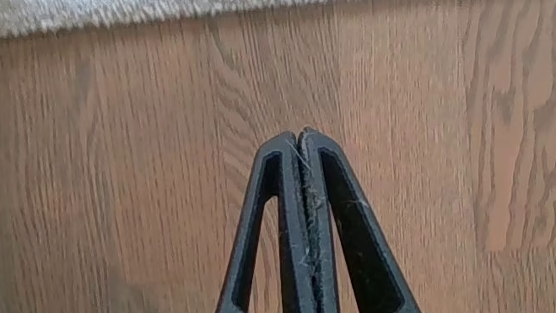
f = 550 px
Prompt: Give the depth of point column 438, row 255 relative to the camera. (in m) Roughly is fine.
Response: 0.56 m

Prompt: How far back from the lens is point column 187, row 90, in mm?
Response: 555 mm

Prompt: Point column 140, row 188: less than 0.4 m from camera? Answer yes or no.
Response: no

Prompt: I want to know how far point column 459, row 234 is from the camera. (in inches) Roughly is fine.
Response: 22 in

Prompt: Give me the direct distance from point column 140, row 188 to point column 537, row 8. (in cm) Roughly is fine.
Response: 44 cm

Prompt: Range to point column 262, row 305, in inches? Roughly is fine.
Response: 22 in

